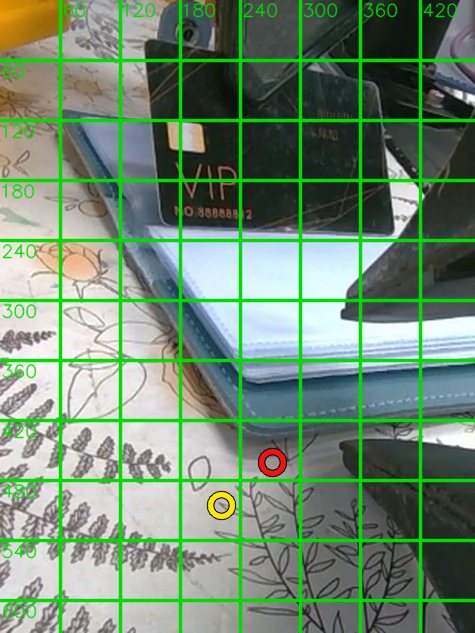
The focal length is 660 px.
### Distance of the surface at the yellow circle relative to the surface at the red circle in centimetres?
1.8 cm.

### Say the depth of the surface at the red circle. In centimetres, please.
14.0 cm.

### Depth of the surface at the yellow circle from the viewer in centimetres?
12.7 cm.

